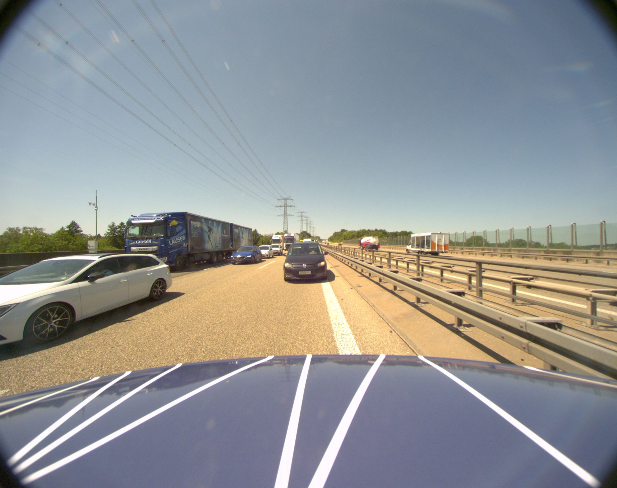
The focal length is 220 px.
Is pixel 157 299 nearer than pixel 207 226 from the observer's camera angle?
Yes

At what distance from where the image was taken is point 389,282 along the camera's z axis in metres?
5.64

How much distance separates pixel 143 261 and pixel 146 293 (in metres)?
0.94

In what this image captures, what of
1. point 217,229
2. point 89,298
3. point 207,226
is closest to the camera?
point 89,298

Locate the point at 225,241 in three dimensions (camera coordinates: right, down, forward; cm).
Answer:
(-826, -44, 2128)

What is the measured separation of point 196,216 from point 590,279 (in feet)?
75.7

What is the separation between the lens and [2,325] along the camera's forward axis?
124 inches

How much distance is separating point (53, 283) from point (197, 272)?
28.8ft

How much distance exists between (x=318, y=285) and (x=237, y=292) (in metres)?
3.03

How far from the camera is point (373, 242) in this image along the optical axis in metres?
54.5

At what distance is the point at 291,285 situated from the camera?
876cm

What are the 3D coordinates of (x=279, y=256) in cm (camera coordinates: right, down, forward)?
(-411, 129, 2900)

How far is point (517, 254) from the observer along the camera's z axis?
23.8m

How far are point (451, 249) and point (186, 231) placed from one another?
26.8 metres

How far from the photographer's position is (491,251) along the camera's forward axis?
27.2 metres

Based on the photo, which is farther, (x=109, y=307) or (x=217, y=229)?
(x=217, y=229)

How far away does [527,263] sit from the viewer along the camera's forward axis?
1970 centimetres

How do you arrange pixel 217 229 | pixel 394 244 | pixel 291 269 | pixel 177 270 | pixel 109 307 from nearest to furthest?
pixel 109 307 < pixel 291 269 < pixel 177 270 < pixel 217 229 < pixel 394 244

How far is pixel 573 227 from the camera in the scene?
19703 mm

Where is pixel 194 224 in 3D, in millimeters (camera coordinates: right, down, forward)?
(-8373, -1604, 15765)

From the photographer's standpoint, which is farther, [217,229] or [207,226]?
[217,229]

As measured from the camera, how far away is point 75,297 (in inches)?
161

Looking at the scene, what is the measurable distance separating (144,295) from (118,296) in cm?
83
